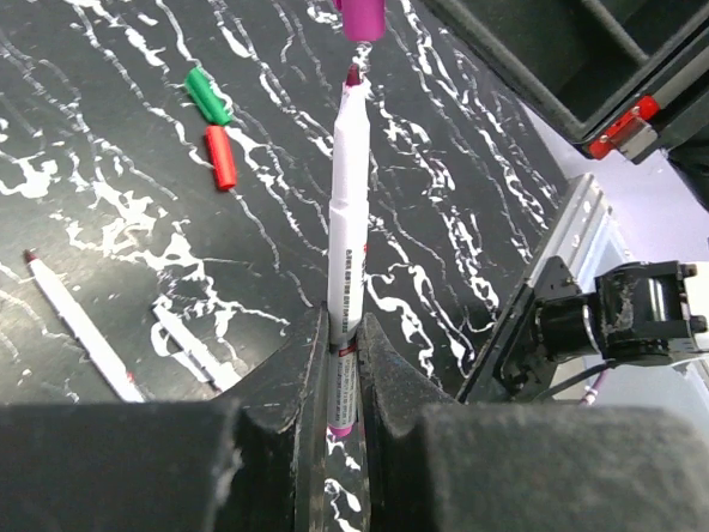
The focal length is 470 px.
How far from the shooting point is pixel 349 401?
14.8cm

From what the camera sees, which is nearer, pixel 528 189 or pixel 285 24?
pixel 285 24

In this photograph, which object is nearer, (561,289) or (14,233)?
(14,233)

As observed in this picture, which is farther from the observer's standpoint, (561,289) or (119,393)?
(561,289)

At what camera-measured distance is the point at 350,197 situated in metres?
0.111

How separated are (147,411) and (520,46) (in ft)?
0.415

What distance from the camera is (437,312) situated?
1.378 ft

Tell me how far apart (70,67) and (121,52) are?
35mm

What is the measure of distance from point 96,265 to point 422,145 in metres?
0.316

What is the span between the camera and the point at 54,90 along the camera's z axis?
26.7 centimetres

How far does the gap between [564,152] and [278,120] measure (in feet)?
1.485

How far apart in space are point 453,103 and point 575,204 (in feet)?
0.787

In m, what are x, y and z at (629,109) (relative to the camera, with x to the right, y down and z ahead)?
(0.074, -0.042, 0.126)

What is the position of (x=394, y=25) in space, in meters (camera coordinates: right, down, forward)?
(0.042, -0.248, 0.483)

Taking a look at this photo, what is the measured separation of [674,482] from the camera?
3.1cm

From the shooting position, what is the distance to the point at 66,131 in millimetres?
265

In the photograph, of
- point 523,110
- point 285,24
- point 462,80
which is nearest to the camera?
point 285,24

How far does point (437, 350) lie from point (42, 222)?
0.998ft

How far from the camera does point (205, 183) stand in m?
0.312

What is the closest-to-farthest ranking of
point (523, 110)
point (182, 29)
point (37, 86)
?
point (37, 86) < point (182, 29) < point (523, 110)

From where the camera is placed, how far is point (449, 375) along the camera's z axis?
41.1 centimetres

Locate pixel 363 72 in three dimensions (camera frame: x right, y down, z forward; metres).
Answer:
(0.008, -0.181, 0.437)

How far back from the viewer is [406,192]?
43.2cm
